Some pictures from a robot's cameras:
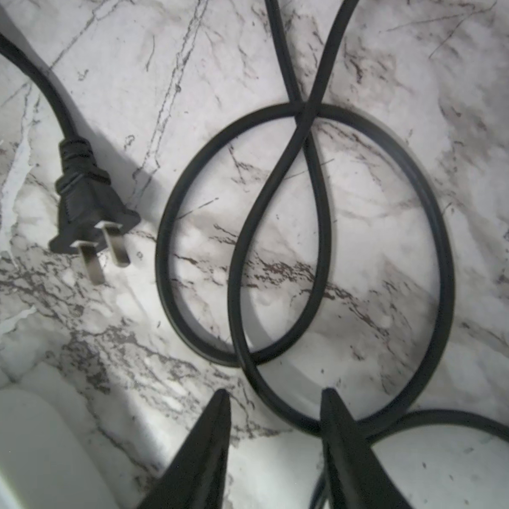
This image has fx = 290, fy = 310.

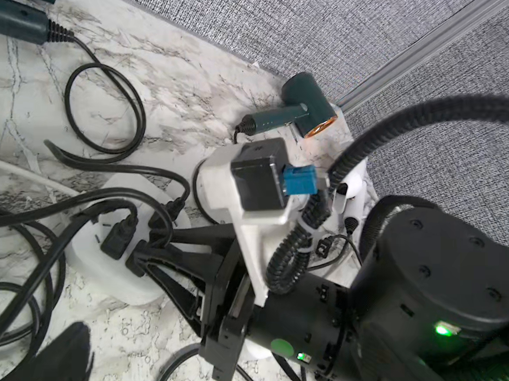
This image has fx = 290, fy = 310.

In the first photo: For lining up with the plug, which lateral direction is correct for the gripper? Left
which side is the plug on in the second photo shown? Left
